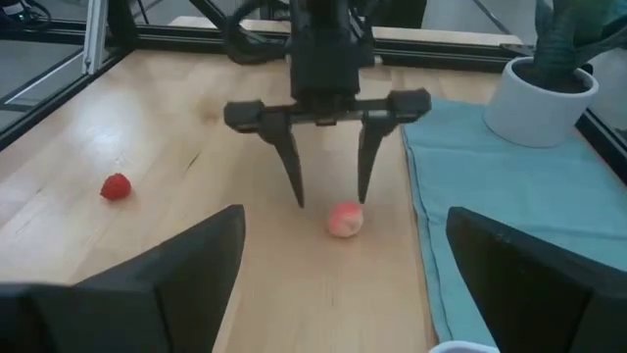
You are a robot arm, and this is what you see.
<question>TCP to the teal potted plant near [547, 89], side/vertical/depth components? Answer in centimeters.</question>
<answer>26.0cm to the right, 1.9cm up and 28.0cm forward in the gripper frame.</answer>
